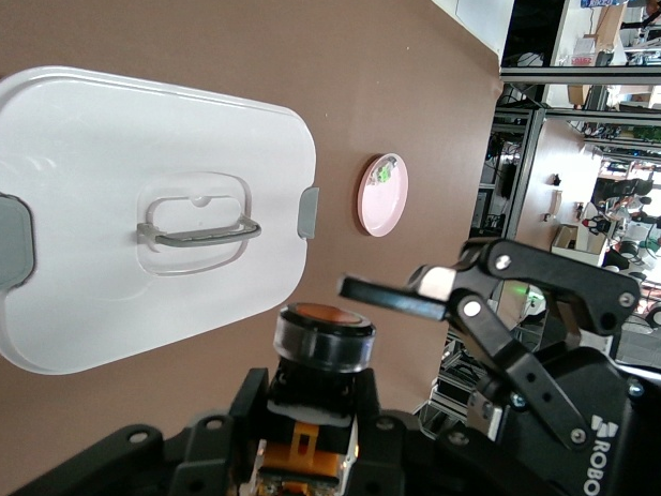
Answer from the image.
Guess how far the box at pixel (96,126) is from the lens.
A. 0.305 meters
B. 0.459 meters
A.
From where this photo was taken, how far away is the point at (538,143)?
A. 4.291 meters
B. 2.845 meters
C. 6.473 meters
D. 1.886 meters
D.
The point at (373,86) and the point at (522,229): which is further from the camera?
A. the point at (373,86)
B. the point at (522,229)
B.
